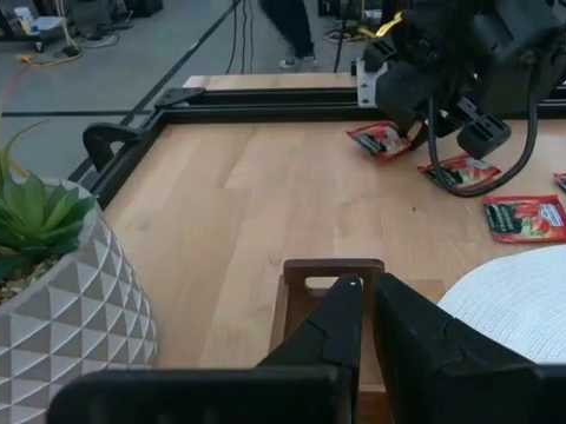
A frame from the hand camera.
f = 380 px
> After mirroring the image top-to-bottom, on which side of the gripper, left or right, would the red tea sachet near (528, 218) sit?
Right
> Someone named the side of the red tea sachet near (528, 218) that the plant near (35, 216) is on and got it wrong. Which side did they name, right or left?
Right
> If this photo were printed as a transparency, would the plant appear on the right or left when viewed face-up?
Left
